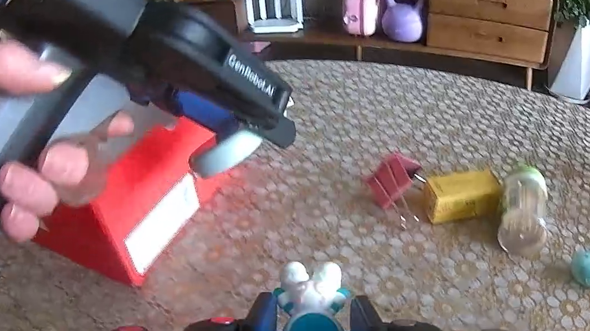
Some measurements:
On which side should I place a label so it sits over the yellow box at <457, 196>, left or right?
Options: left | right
right
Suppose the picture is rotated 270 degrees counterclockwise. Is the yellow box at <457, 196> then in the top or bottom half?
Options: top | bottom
bottom
